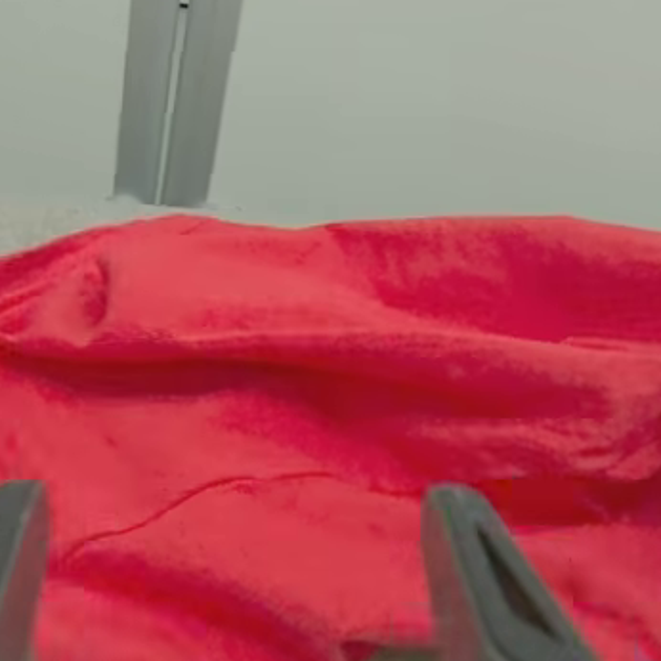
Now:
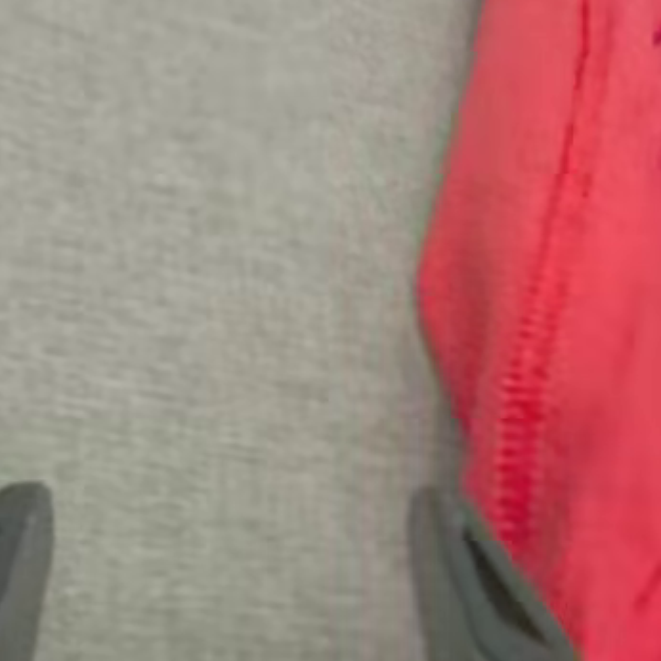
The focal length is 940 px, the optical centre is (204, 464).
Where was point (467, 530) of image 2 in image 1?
moved
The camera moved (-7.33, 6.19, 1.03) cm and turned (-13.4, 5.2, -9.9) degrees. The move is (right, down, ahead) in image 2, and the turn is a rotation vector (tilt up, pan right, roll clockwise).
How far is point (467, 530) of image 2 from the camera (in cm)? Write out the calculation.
Same point in image 1: it moved, so can't triangulate
Estimated depth ≈ 9.7 cm
